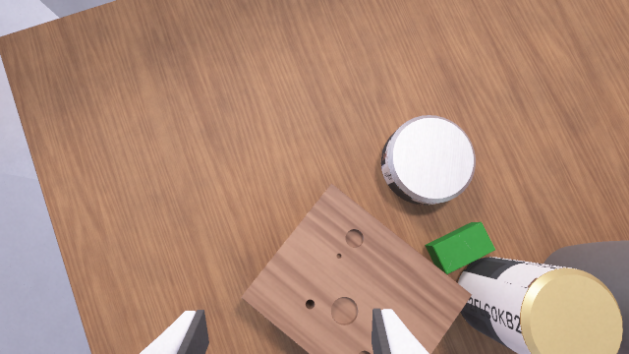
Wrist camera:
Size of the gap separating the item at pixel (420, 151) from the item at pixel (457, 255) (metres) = 0.032
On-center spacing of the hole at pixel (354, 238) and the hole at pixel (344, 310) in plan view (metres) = 0.057
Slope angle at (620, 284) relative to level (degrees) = 90
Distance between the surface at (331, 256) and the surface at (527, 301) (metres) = 0.142
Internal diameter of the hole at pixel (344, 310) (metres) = 0.022
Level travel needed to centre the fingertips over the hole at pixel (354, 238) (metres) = 0.054
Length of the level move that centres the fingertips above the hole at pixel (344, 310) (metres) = 0.054
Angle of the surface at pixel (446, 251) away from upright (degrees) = 90
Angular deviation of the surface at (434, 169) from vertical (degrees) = 90
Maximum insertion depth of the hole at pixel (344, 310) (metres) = 0.005
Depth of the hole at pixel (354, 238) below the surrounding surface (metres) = 0.005
